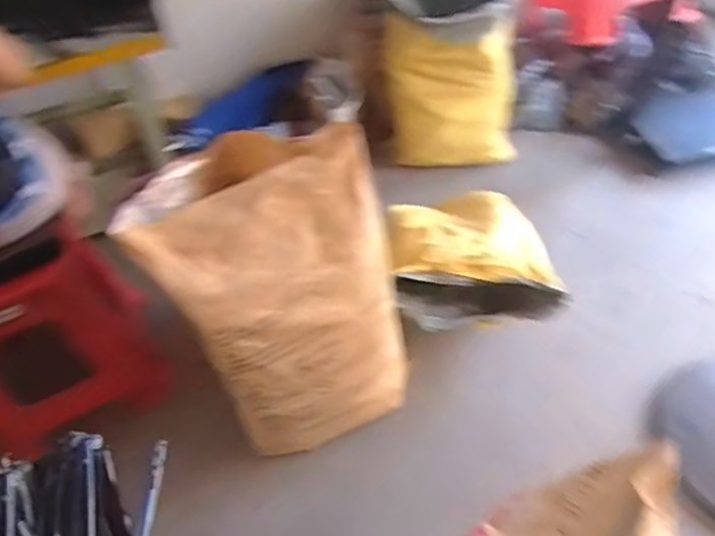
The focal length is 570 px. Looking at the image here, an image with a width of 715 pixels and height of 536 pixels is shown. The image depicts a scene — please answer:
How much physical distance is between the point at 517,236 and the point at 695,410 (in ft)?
1.971

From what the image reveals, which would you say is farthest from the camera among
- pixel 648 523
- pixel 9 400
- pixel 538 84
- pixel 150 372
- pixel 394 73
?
pixel 538 84

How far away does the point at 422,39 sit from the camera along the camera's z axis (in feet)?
5.979

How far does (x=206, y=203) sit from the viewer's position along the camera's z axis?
1.000 m

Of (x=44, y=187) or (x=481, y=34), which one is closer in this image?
(x=44, y=187)

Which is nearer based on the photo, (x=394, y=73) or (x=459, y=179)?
(x=394, y=73)

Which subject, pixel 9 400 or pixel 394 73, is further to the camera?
pixel 394 73

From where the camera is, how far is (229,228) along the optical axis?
102.0cm

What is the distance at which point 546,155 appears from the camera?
2141 mm

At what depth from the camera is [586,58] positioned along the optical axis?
2033mm

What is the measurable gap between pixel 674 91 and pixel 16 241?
2.043 meters

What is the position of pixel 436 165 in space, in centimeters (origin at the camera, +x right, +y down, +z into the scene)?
(29.7, -38.8, 215.1)

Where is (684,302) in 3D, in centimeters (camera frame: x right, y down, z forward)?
(93.5, 9.8, 162.9)

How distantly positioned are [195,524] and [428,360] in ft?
2.210

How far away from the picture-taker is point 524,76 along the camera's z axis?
2.094 metres

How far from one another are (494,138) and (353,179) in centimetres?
113.6

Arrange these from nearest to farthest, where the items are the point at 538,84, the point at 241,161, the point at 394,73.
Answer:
the point at 241,161
the point at 394,73
the point at 538,84

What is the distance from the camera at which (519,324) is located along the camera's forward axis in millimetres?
1405

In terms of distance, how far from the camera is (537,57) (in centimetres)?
209.9

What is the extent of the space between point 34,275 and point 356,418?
790 mm

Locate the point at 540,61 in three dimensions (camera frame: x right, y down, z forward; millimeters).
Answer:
(674, -759, 2101)

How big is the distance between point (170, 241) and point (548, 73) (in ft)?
5.444

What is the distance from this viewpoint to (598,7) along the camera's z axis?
6.366ft
